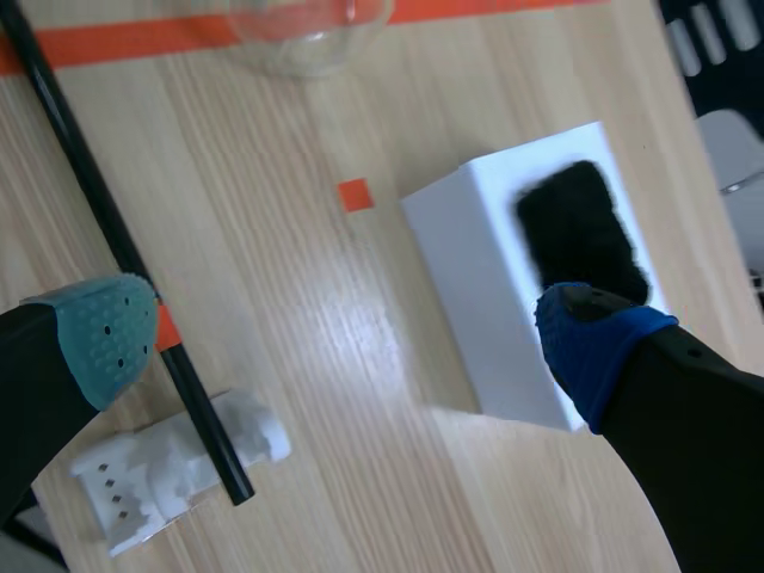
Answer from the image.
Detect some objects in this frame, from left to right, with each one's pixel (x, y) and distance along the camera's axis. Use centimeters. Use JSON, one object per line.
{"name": "black rod", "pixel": [19, 34], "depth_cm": 21.6}
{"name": "white plastic holder", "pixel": [135, 484], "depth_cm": 20.5}
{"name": "clear glass bowl", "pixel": [283, 37], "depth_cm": 27.9}
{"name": "orange square", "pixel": [355, 195], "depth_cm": 29.6}
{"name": "white box", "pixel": [464, 225], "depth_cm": 26.0}
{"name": "black fuzzy sponge", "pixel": [573, 233], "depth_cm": 25.8}

